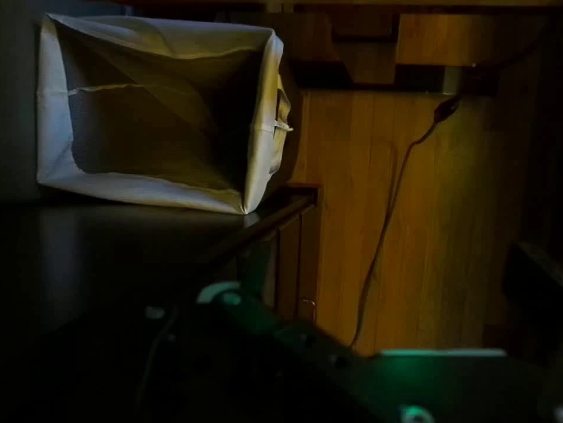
> Can you see whether the surface at [426, 391] or the white fabric basket at [259, 135] is farther from the camera?
Farther: the white fabric basket at [259, 135]
> Can you see whether the surface at [286, 175] or the surface at [316, 220] is farther from the camera?
Farther: the surface at [316, 220]
> Can you see whether the surface at [144, 92] or the surface at [333, 146] is farther from the camera?
Farther: the surface at [333, 146]
> Distance of the surface at [533, 71] from the lens?
The depth is 1.13 m.
> distance from camera to the surface at [476, 278]?
1.24 m, roughly.
> From the white fabric basket at [259, 135], how far is the surface at [426, 391]?
My estimate is 0.72 m.
